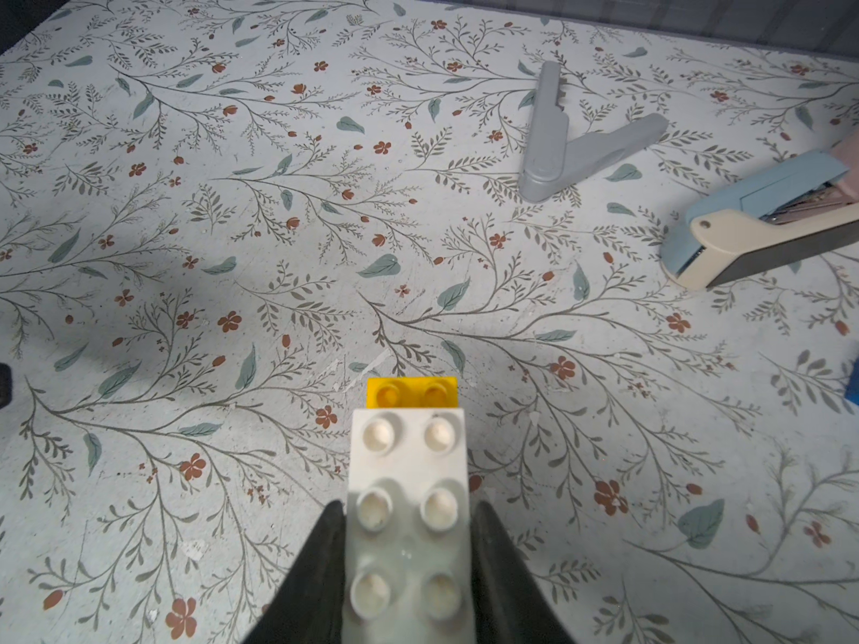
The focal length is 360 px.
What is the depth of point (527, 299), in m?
0.271
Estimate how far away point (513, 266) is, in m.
0.283
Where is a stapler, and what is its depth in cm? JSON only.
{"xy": [782, 218], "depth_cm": 25.6}
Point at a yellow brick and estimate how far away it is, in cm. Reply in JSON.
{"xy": [409, 391], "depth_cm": 10.3}
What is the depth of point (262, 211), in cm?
31.8
